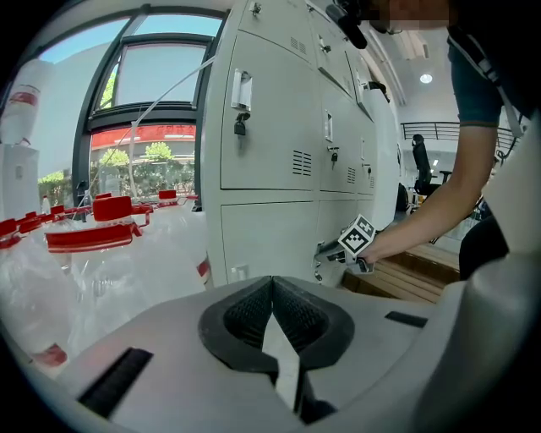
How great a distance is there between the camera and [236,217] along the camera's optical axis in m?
0.269

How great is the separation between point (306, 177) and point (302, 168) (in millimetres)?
28

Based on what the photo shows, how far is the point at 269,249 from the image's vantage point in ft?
1.074

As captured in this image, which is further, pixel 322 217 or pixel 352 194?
pixel 352 194

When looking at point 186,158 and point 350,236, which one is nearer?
point 350,236

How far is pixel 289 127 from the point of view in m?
0.289

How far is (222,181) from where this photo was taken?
23.8 centimetres

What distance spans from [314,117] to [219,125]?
29.4 centimetres

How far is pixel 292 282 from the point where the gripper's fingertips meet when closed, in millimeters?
17

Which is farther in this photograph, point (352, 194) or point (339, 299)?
point (352, 194)

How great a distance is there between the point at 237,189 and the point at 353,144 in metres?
0.554

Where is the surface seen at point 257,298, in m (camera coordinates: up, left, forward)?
(-0.061, 0.010, 0.085)

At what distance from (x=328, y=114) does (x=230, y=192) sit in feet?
1.408

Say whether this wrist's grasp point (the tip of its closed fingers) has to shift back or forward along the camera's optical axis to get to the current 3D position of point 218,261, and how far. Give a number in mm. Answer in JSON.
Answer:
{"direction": "forward", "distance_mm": 155}

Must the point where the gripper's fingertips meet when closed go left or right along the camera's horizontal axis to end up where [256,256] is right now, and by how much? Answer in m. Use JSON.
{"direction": "left", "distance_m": 0.045}

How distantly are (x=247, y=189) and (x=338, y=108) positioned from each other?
493mm

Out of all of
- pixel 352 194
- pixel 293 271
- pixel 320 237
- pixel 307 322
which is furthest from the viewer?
pixel 352 194

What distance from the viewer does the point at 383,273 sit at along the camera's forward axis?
573 millimetres

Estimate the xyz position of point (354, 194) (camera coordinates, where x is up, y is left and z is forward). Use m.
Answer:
(0.105, -0.391, 0.532)

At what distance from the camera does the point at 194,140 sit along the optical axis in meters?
0.778

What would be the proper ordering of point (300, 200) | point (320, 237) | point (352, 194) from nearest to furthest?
point (300, 200) → point (320, 237) → point (352, 194)

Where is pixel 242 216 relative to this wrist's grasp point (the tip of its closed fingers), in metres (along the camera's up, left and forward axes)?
(0.054, 0.072, 0.165)

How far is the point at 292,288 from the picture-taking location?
0.284 ft

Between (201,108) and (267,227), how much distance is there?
102.8cm

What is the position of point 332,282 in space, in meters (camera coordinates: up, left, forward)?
(-0.356, -0.328, 0.599)

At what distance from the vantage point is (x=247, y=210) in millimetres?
279

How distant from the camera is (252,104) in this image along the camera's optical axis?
229 millimetres
